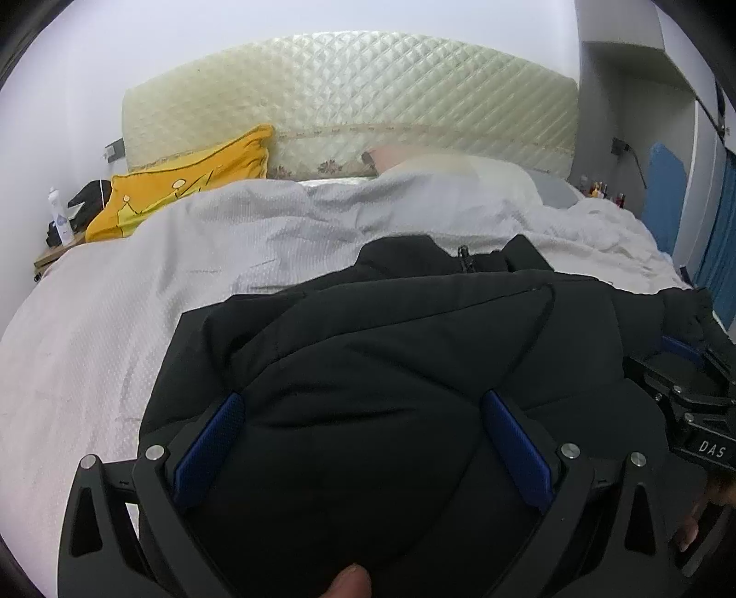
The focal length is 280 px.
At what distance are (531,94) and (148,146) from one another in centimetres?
136.0

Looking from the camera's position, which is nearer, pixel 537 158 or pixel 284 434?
pixel 284 434

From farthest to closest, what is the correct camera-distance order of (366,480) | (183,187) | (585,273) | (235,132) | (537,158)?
(537,158), (235,132), (183,187), (585,273), (366,480)

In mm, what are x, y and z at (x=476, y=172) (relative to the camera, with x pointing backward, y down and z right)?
(-574, -318, 270)

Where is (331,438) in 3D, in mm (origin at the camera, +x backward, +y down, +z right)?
(-108, 55, -13)

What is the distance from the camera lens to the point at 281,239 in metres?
0.341

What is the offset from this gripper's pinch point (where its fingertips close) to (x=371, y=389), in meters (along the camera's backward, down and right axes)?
(0.011, 0.001, 0.004)

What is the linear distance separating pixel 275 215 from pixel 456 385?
0.338 meters

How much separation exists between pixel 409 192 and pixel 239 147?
0.536 meters

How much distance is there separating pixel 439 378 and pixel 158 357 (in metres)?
0.252

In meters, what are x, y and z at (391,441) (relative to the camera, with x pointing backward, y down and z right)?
(-0.106, 0.055, 0.012)

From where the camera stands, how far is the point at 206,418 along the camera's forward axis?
0.092 metres

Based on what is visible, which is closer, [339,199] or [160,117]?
[339,199]

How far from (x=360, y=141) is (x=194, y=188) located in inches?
20.01

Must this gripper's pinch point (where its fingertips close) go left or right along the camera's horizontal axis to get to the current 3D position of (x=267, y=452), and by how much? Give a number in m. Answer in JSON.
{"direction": "left", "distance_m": 0.039}

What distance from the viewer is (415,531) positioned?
0.277 feet

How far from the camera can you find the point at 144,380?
0.668ft

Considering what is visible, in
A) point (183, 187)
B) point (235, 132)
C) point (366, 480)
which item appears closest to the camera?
point (366, 480)

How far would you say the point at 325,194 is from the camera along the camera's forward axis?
0.396m

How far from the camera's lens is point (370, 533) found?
8.4 centimetres

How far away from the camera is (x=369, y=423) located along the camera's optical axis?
4.40 inches

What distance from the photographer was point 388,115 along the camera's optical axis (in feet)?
2.380

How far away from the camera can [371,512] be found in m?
0.089

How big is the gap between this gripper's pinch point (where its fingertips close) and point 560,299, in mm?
132

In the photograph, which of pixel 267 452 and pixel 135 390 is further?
pixel 135 390

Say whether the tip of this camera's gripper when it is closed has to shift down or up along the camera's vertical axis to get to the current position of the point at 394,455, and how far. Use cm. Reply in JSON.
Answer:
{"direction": "down", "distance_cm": 2.5}

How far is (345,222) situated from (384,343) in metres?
0.292
